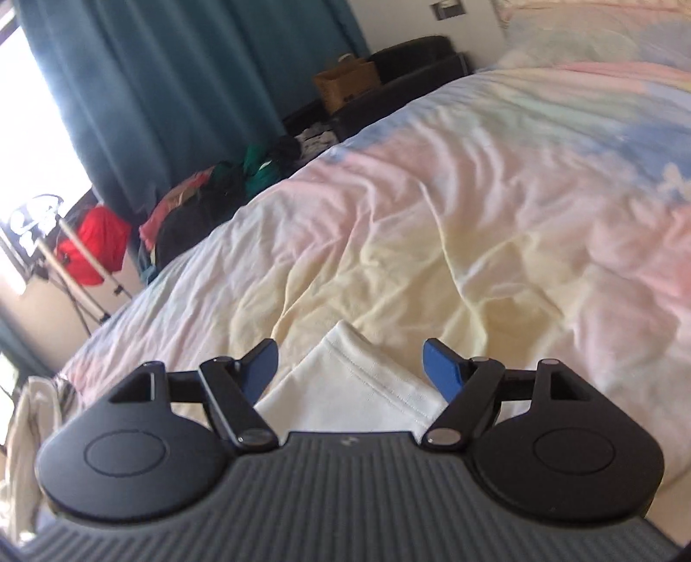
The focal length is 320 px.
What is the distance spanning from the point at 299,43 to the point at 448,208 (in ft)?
4.905

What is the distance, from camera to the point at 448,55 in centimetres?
104.7

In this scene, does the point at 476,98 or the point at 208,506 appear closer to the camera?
the point at 208,506

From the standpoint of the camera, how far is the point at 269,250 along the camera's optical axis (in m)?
0.417

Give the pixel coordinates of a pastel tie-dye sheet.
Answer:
(475, 195)

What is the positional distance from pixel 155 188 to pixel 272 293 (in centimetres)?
124.2

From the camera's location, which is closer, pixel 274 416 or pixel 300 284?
pixel 274 416

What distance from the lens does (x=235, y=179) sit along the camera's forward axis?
105.1 cm

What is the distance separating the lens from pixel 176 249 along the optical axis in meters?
0.922

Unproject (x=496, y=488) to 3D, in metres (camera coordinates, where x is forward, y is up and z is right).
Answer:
(0.040, -0.036, 0.024)

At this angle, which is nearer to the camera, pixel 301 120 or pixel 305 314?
pixel 305 314

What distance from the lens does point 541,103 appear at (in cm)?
42.8

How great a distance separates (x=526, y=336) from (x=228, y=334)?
292 millimetres

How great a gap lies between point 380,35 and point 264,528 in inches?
72.10

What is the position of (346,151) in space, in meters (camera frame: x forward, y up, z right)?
(0.544, 0.208, -0.011)

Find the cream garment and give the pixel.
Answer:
(354,381)

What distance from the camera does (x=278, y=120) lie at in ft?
4.582

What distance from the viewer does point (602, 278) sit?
19.5 centimetres

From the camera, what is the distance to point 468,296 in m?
0.245
